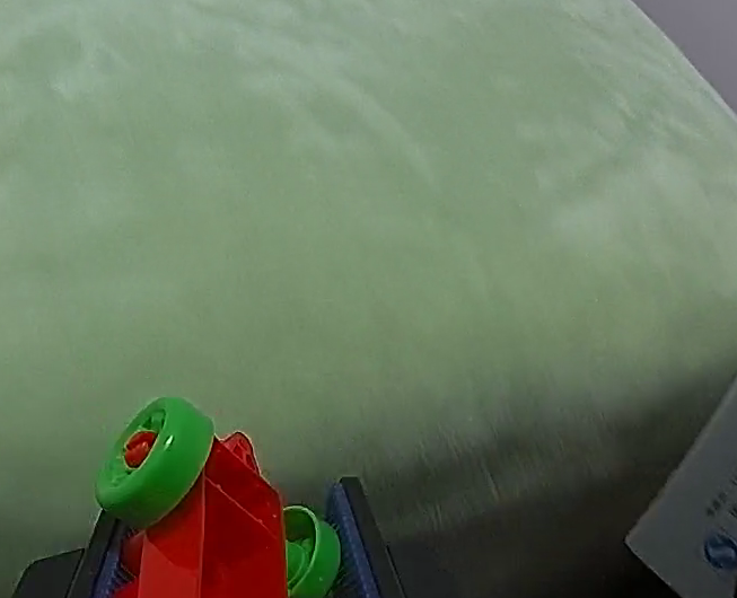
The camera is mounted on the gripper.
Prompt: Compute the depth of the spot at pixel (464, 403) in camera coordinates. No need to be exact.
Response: Approx. 6 inches.

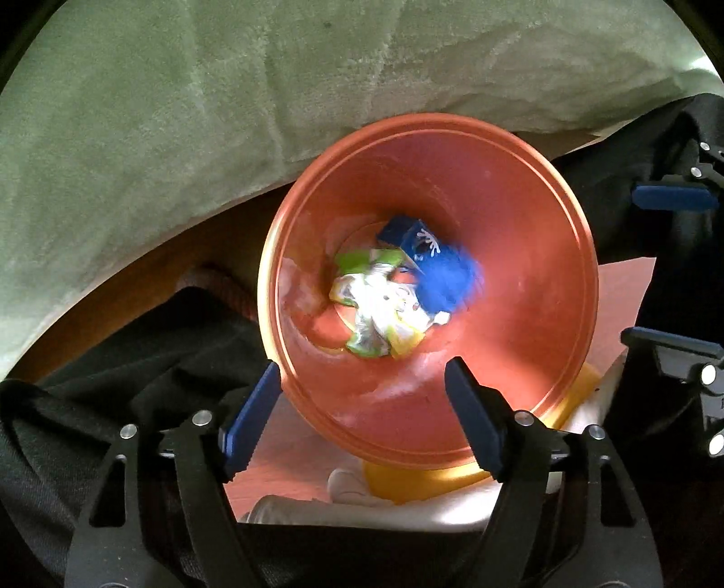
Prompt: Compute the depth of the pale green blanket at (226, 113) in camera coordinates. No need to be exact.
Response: Approx. 4 inches.

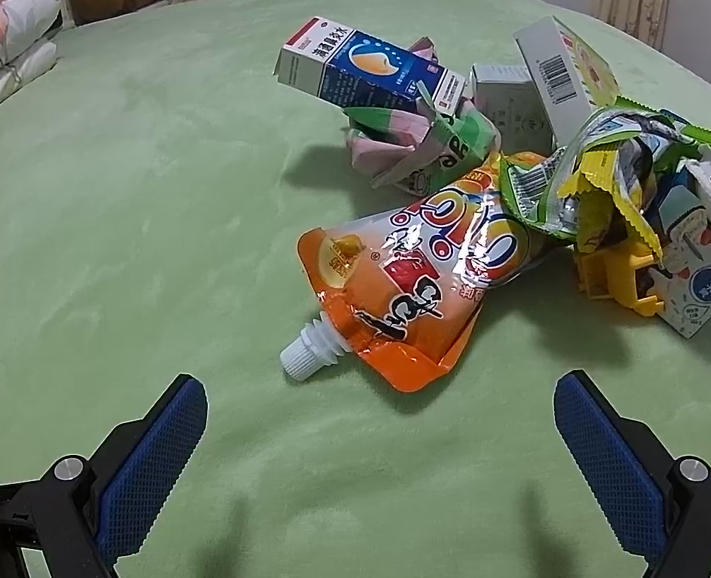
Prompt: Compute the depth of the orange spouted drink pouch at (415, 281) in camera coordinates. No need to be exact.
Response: Approx. 7 inches.

